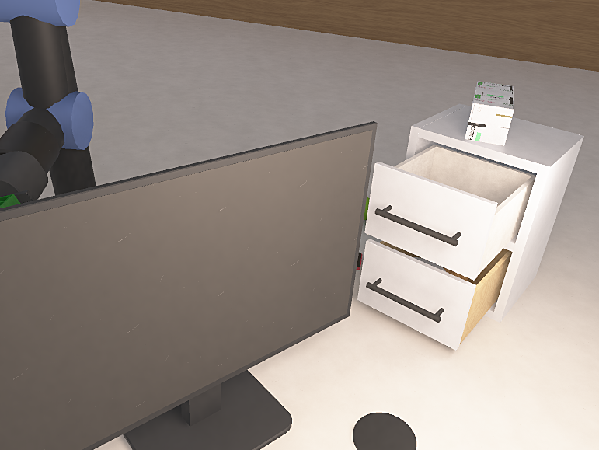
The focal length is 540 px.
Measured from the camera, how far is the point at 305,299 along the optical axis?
2.769 feet

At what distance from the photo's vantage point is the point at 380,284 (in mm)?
1037

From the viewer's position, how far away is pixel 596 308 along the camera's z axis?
1.151 m

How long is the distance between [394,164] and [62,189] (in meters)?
1.145

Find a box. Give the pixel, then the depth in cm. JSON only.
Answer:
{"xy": [490, 113], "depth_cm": 97.6}

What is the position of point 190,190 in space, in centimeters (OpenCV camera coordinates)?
(-12.3, -4.0, 61.1)

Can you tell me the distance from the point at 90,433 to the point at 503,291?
776mm

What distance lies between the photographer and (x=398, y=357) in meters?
0.980

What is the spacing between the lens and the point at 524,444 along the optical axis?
832 mm

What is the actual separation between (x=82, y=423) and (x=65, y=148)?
40.6 centimetres

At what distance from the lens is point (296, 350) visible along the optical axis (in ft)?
3.209

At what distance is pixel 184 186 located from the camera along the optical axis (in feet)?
1.982

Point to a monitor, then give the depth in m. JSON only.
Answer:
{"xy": [171, 299], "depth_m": 0.663}

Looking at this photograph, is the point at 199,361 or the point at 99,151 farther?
the point at 99,151

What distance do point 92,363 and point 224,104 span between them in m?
1.699

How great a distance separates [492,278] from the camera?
101.6cm

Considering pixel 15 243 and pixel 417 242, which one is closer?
pixel 15 243

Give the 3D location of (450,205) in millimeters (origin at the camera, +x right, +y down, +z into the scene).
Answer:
(244, -31, 869)

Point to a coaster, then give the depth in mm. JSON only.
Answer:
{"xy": [384, 437], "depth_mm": 822}

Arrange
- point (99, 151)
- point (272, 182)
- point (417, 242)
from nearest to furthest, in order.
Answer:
1. point (272, 182)
2. point (417, 242)
3. point (99, 151)
